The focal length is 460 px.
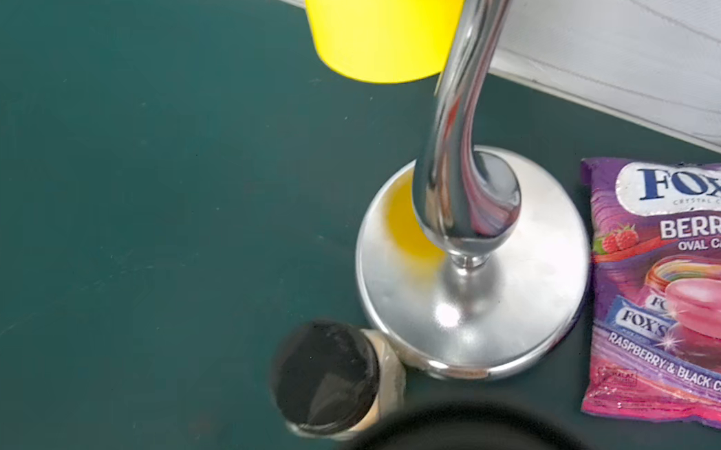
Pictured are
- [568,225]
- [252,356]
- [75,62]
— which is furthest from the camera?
[75,62]

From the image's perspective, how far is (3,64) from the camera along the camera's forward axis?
0.458 meters

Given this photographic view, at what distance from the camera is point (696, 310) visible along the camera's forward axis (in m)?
0.235

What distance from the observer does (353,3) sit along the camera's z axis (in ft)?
0.642

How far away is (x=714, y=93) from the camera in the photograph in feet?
0.939

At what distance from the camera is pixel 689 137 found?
315 millimetres

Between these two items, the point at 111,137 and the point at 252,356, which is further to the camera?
the point at 111,137

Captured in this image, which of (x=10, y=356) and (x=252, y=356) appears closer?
(x=252, y=356)

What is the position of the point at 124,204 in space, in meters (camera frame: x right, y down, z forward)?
(-0.174, -0.012, 0.371)

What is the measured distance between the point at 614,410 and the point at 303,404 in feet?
0.578

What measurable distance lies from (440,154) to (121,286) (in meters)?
0.266

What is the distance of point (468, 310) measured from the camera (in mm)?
267

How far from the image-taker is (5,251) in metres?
0.372

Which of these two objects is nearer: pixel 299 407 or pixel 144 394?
pixel 299 407

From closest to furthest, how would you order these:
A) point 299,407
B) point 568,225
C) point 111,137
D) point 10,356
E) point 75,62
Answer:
point 299,407
point 568,225
point 10,356
point 111,137
point 75,62

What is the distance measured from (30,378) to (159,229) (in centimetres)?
12.2

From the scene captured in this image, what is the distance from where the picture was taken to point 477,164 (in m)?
0.189

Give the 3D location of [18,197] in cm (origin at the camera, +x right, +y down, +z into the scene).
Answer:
(-26.1, -1.7, 39.2)

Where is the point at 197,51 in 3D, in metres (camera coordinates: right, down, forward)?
(-0.134, -0.134, 0.425)

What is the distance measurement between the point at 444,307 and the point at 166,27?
0.345 meters

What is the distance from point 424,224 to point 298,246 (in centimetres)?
13.9

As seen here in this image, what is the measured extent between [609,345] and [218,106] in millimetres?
331

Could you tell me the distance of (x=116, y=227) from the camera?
1.193 ft
